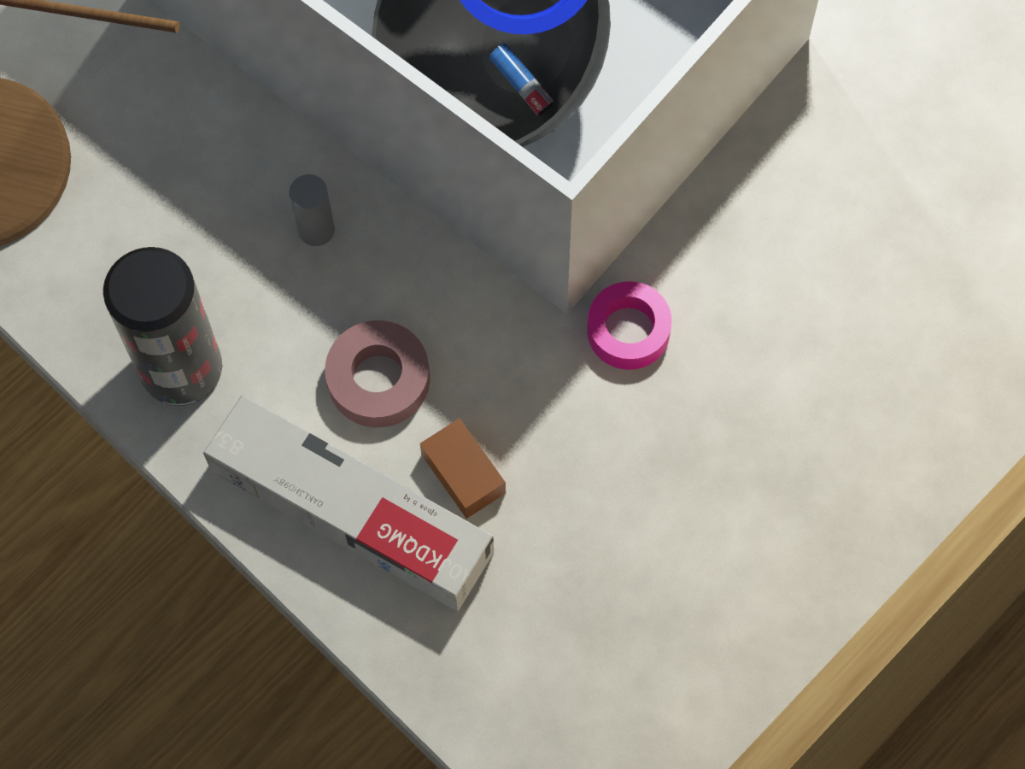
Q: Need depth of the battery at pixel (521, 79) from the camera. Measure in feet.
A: Looks like 4.6 feet.
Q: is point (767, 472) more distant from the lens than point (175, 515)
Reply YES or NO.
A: NO
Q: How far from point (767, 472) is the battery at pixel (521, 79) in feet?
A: I'd say 1.0 feet.
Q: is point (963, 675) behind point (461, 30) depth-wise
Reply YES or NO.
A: YES
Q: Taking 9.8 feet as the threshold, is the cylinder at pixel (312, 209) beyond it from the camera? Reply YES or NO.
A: NO
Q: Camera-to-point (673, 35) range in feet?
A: Maybe 4.8 feet.
